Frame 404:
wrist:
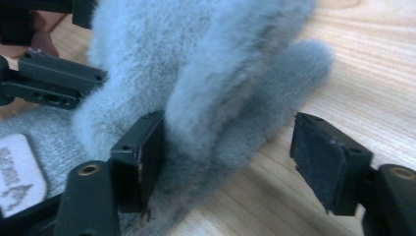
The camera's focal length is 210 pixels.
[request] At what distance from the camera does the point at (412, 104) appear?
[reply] about 10.9 cm
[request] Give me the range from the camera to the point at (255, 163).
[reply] about 11.8 cm
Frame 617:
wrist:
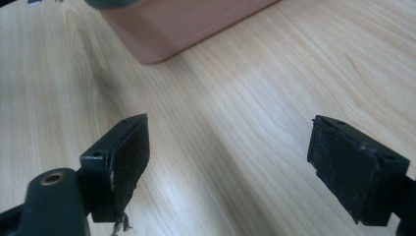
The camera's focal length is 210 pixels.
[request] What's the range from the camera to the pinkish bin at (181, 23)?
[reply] about 20.3 cm
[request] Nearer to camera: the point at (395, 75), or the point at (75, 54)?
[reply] the point at (395, 75)
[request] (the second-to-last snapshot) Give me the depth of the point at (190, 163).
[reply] about 8.7 cm
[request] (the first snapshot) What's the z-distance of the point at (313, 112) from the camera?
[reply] about 11.7 cm
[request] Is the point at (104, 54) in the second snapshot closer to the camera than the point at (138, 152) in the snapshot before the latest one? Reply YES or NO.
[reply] NO
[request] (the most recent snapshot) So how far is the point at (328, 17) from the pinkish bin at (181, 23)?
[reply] about 15.8 cm
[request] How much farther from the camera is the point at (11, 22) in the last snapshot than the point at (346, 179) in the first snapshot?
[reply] 24.5 cm
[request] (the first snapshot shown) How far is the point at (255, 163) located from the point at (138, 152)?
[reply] about 7.3 cm
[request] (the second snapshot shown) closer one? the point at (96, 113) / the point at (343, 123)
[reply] the point at (343, 123)
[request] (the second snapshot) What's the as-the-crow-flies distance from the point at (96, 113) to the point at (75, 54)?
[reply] about 9.8 cm
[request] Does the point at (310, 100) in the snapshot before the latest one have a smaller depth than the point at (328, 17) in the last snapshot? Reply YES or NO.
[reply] YES
